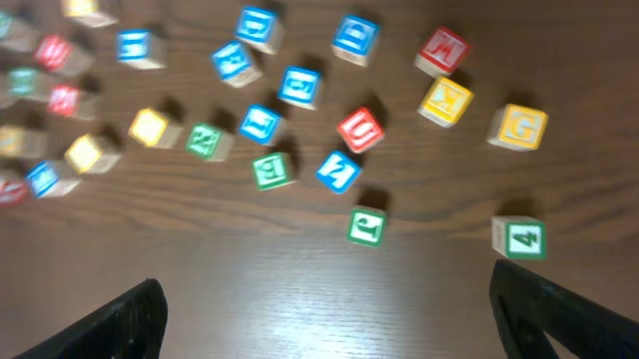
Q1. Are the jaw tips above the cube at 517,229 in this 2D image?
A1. No.

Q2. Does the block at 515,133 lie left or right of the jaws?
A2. Right, as far as I can tell.

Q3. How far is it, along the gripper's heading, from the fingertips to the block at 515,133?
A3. About 18.5 cm, forward only.

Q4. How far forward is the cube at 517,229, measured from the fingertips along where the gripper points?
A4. Roughly 15.3 cm.

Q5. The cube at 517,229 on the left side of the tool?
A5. No.

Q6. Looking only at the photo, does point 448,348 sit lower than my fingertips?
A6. Yes.

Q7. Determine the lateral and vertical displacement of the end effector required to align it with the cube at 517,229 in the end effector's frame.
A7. The gripper should go 16.5 cm right and 7.8 cm down.

